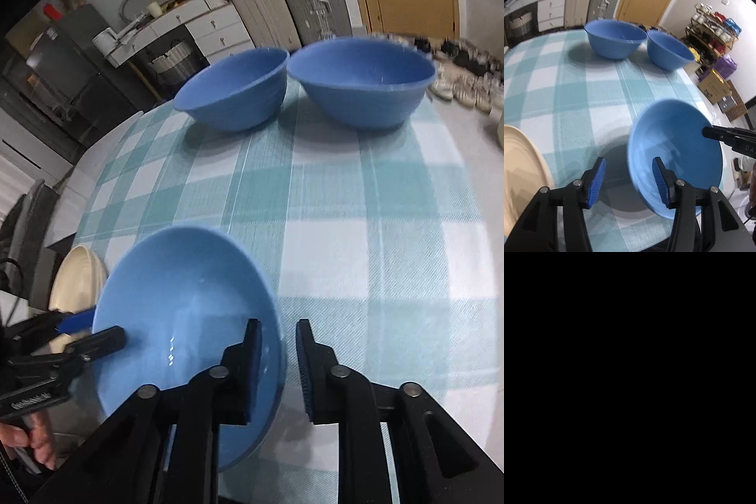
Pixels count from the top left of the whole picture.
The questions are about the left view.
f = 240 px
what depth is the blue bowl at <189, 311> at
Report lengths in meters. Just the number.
0.210
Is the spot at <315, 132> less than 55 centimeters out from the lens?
Yes.
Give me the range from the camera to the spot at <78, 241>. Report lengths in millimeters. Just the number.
423
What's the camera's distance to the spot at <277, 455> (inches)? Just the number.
5.9
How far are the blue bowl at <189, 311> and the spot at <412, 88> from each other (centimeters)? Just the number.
29.0
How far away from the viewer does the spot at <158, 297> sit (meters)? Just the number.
0.203
